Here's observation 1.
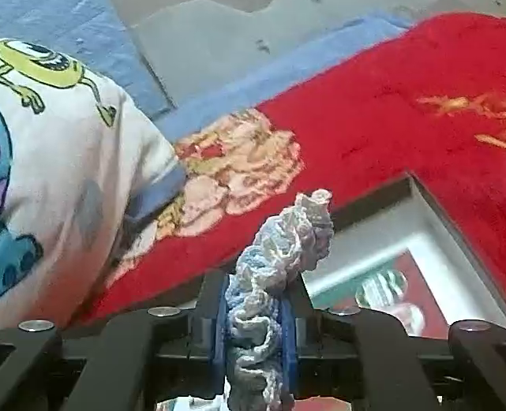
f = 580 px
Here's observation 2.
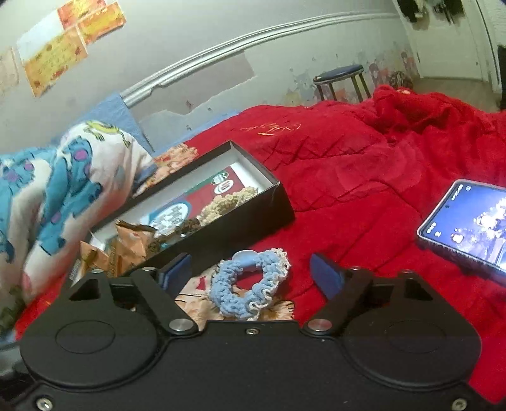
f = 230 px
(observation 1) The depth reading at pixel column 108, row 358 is 8.4cm.
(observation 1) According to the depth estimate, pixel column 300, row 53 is 100.7cm from the camera.
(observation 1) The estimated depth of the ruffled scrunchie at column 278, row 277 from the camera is 12.5cm.
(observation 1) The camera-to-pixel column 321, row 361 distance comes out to 9.5cm.
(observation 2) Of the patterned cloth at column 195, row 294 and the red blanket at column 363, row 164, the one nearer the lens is the patterned cloth.
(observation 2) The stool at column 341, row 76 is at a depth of 102.1cm.
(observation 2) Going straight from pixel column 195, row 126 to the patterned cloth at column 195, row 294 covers 117.5cm.
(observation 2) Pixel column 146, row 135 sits 113.7cm from the camera.
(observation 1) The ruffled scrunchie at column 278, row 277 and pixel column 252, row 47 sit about 114.5cm from each other.
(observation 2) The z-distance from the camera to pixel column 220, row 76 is 120.2cm.
